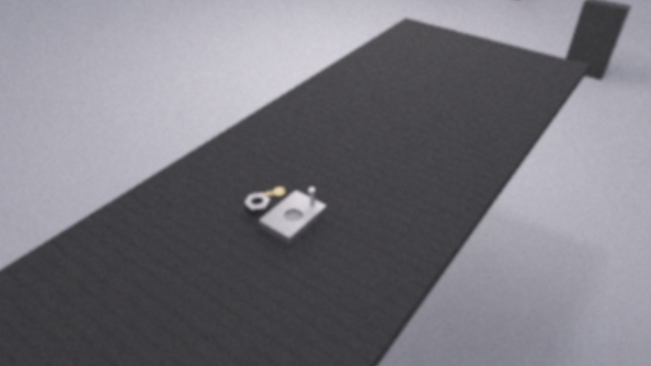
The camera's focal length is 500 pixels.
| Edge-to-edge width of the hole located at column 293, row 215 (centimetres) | 3.5 |
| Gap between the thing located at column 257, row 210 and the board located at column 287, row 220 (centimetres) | 1.3 |
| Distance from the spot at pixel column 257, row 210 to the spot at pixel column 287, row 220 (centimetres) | 5.8 |
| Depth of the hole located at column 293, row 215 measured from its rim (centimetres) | 0.8 |
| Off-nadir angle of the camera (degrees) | 51 |
